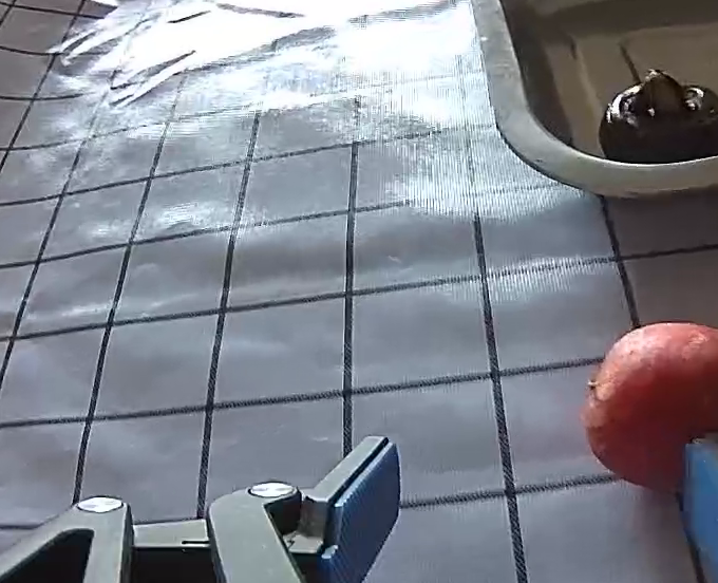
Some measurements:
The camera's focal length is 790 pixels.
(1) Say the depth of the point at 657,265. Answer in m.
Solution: 0.221
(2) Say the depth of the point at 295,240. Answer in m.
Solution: 0.258
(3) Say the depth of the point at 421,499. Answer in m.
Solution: 0.191
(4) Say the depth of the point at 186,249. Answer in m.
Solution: 0.267
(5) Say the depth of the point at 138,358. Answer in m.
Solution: 0.241
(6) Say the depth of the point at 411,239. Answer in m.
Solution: 0.249
